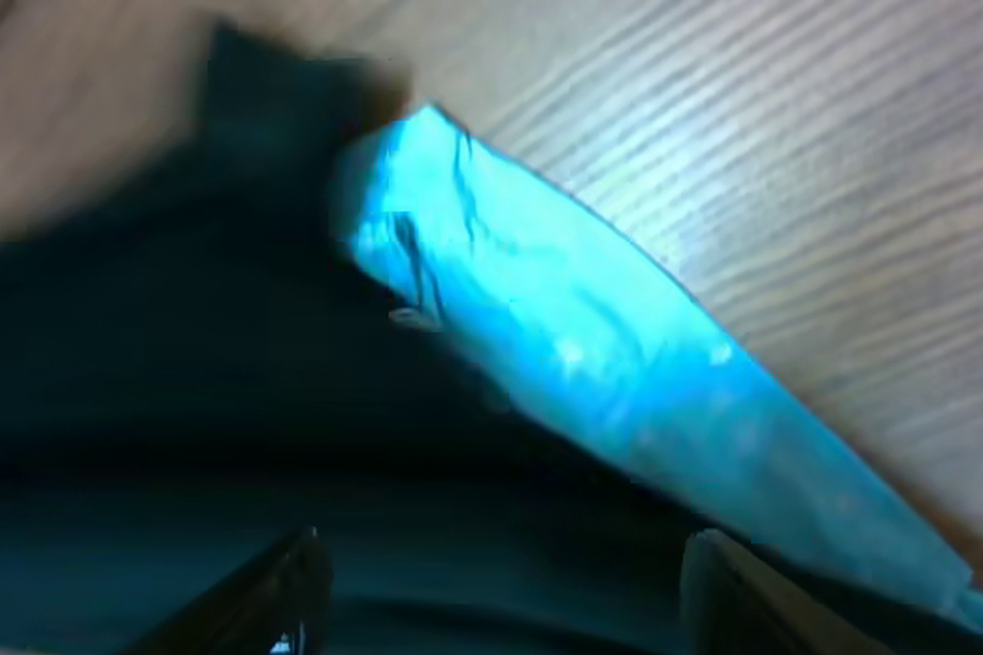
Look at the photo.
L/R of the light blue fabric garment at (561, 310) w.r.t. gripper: Right.
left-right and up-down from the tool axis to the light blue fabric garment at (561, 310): Right by 2.8 cm; down by 4.8 cm.
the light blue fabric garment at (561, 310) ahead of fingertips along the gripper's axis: 22.4 cm.
